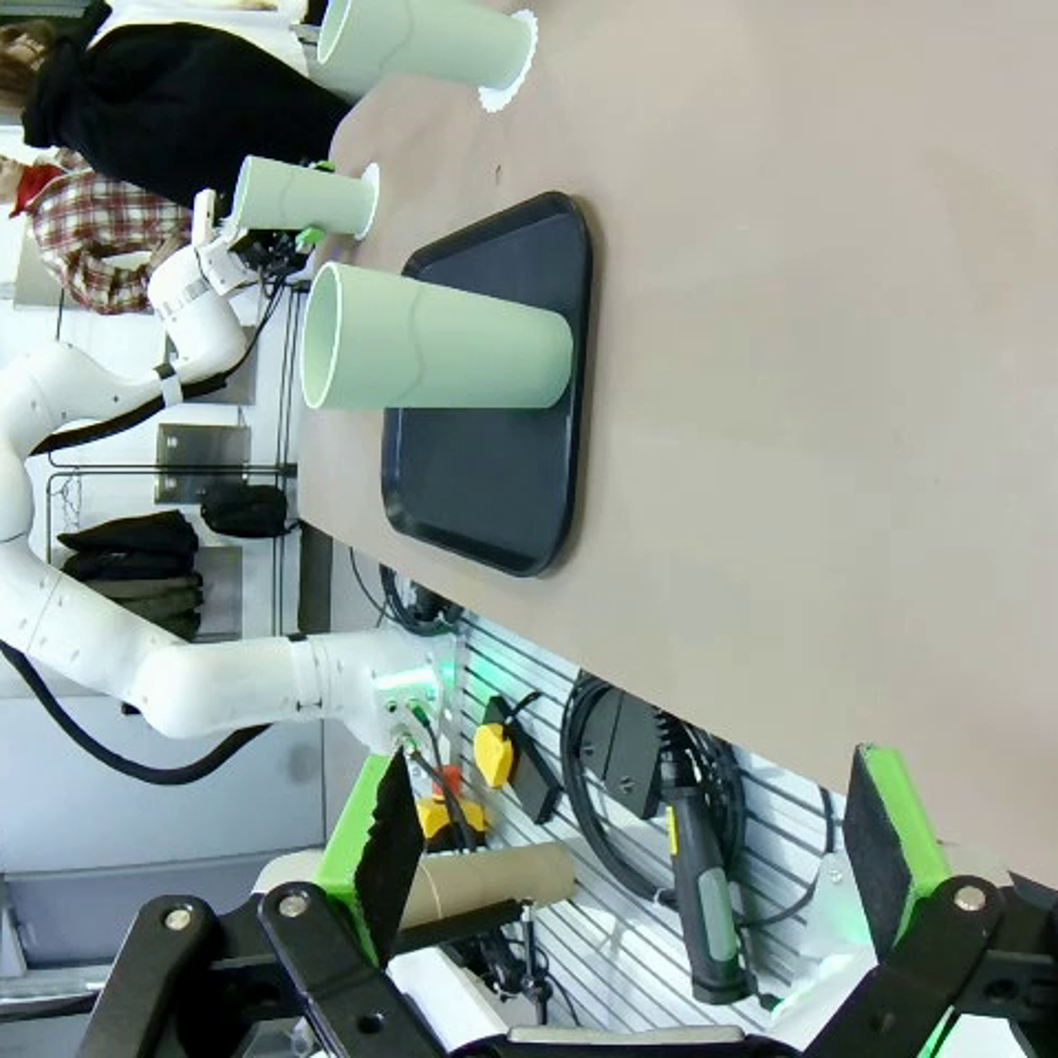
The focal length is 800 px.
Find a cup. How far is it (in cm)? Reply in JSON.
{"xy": [391, 340], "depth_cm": 42.1}
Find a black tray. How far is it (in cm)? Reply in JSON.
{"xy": [479, 479], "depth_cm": 61.4}
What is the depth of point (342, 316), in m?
0.399
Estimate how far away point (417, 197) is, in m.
0.732
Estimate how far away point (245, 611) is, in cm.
417.0
